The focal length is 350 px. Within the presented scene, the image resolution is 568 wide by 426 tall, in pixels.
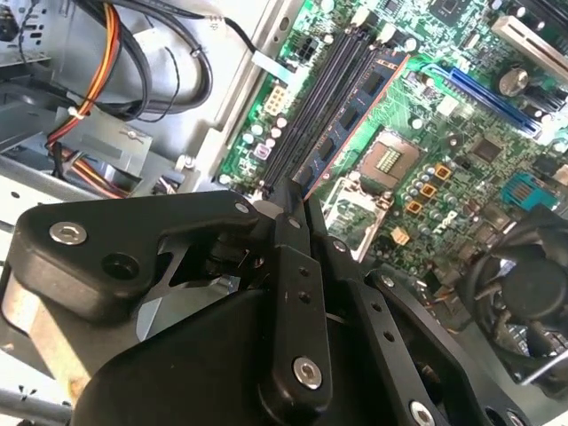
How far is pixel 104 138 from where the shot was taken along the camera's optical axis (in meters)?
0.23

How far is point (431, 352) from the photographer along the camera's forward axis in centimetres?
9.3

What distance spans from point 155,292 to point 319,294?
0.04 meters

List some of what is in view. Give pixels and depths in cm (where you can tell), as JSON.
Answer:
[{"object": "ram", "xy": [355, 110]}, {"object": "CPU socket", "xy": [383, 160], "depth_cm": 28.9}]

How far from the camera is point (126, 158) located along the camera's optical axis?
0.789 feet

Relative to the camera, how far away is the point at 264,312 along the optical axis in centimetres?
8.2

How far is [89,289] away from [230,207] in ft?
0.17

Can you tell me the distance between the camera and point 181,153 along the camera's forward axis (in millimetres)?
298

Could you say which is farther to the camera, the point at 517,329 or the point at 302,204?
the point at 517,329

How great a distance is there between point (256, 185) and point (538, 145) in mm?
235

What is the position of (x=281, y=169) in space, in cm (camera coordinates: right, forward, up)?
(-0.1, 28.5, 3.5)

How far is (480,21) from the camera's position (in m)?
0.24

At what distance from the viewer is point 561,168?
271 mm

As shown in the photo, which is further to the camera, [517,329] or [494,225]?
[494,225]

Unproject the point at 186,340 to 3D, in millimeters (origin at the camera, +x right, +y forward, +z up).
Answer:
(-18, 66, -24)

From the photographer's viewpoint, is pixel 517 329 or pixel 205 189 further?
pixel 205 189

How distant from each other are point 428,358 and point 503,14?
0.26m

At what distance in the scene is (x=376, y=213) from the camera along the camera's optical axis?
30.7 centimetres
